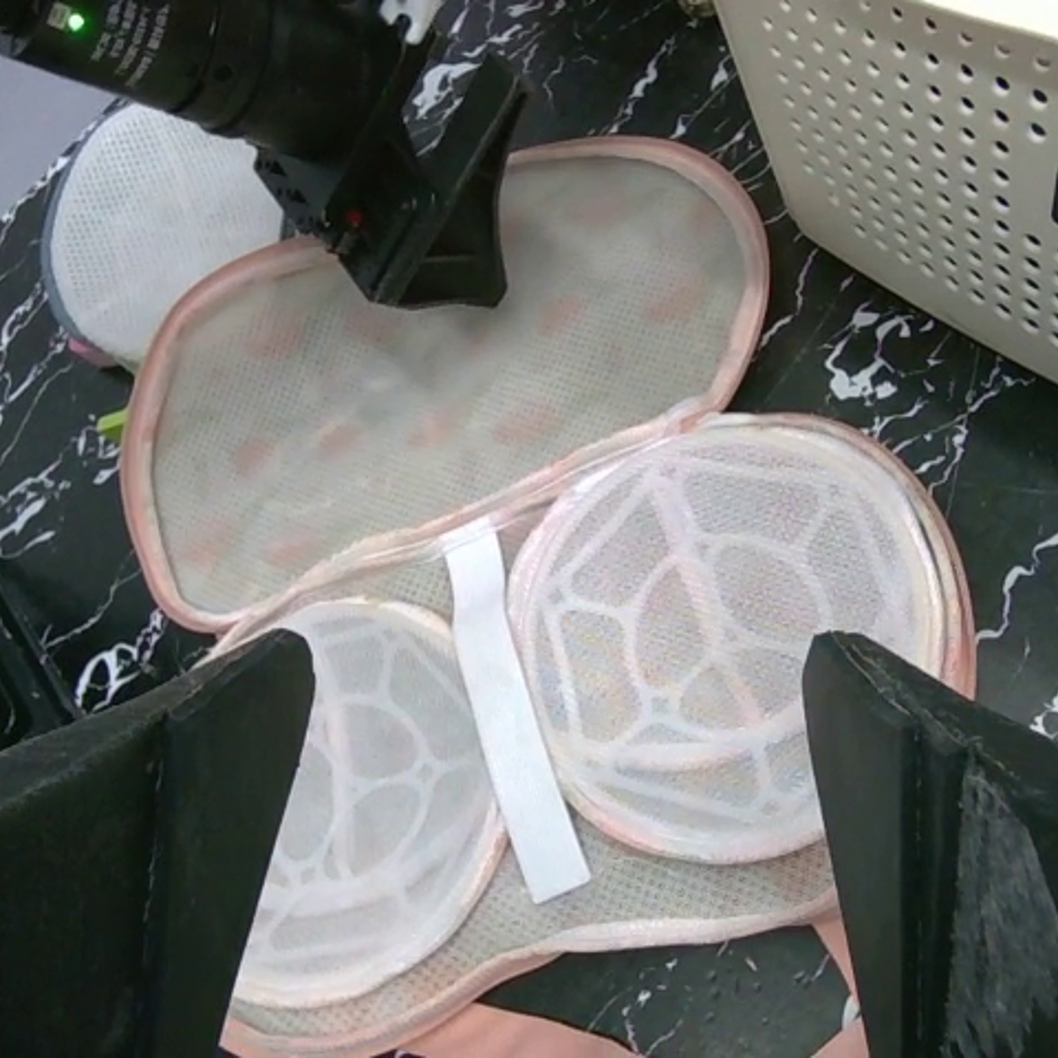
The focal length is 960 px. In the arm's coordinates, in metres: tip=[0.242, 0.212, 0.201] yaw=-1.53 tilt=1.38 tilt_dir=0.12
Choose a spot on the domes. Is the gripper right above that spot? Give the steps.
Domes: pixel (732, 616)
Spot straight below the gripper: (774, 834)
Error right in the image ~ -0.006 m
Error up in the image ~ 0.069 m
Image right, in the arm's axes = (cos(yaw), sin(yaw)) = (cos(-1.53), sin(-1.53)) = (0.041, -0.999)
Image up, in the arm's axes = (-sin(yaw), cos(yaw)) = (0.999, 0.041)
Move = error right * image right + error up * image up = -0.006 * (0.041, -0.999) + 0.069 * (0.999, 0.041) = (0.069, 0.009) m
Goal = tip + move = (0.242, 0.212) + (0.069, 0.009) = (0.311, 0.221) m
Distance to move = sqrt(0.069**2 + 0.009**2) = 0.070 m
Lined up (within 0.02 m)? 0.070 >= 0.02, so no
